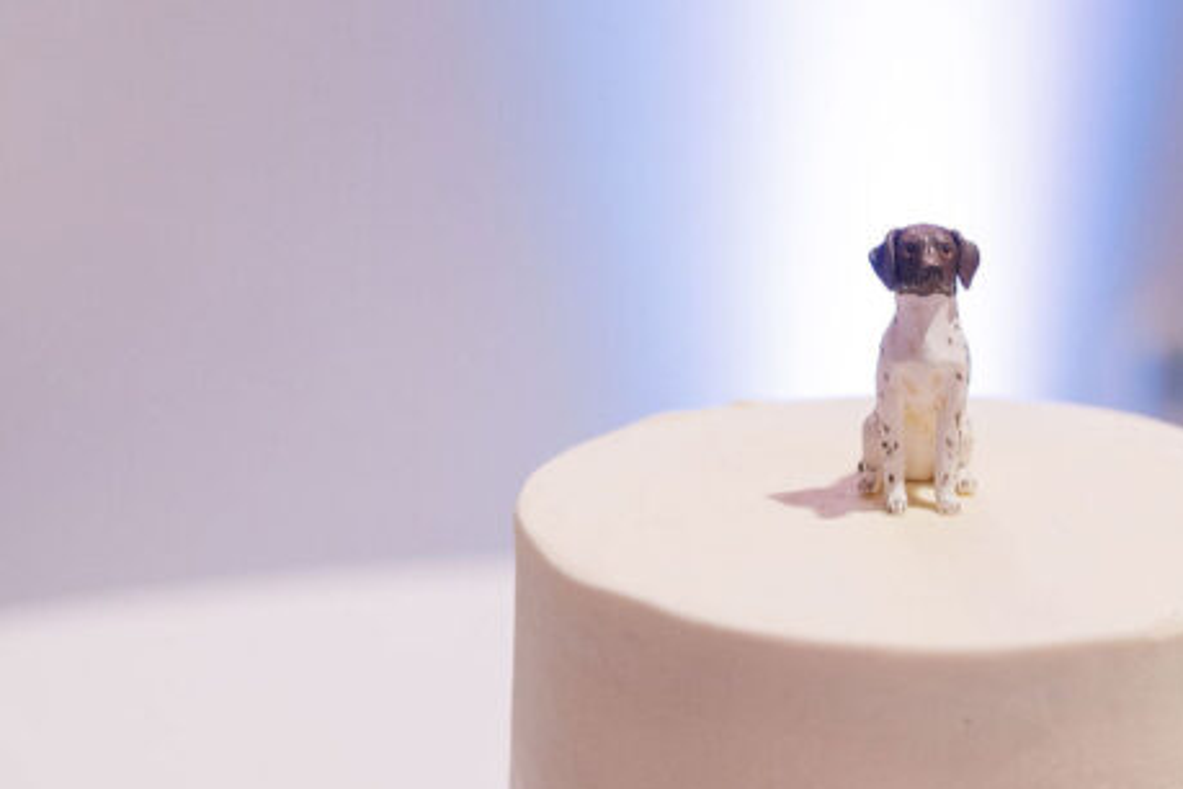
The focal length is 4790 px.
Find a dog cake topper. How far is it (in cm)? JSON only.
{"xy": [921, 372], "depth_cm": 104.5}
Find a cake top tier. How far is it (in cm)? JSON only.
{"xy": [921, 571], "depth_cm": 102.4}
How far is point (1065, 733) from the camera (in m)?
1.001
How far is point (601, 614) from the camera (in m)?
1.015
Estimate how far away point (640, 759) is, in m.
1.018
